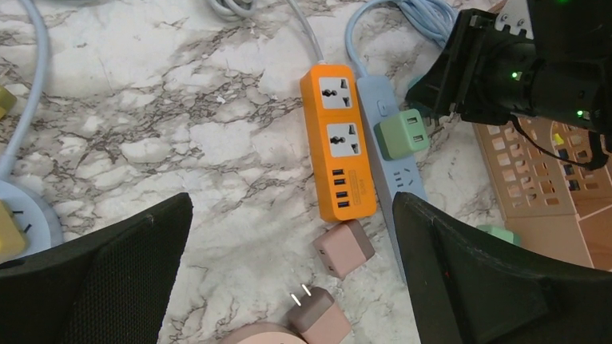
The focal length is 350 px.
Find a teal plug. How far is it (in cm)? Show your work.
Pixel: (401, 130)
Opposite edges: (379, 142), (424, 127)
Apparent size = √((424 - 379)² + (142 - 127)²) = 47 px
True size ≈ 4.7 cm
Depth = focal length · true size / apparent size = 350 · 4.7 / 47 = 35.0 cm
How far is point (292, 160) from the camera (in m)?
0.354
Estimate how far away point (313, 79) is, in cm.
34.8
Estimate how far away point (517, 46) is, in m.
0.290
